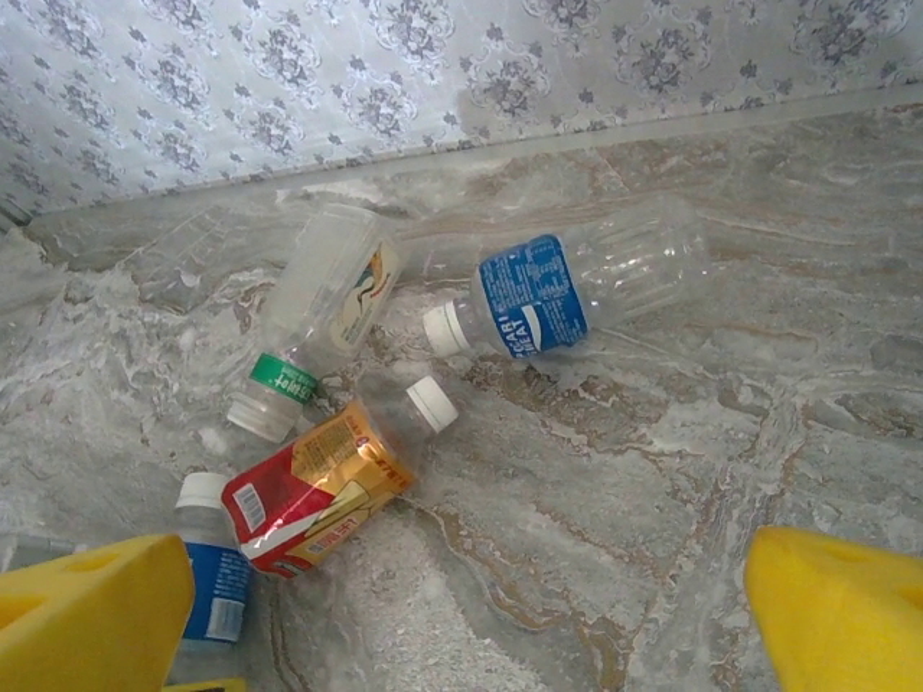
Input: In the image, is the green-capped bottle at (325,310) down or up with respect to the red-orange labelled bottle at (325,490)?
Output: up
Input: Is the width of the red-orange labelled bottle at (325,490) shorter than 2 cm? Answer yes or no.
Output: no
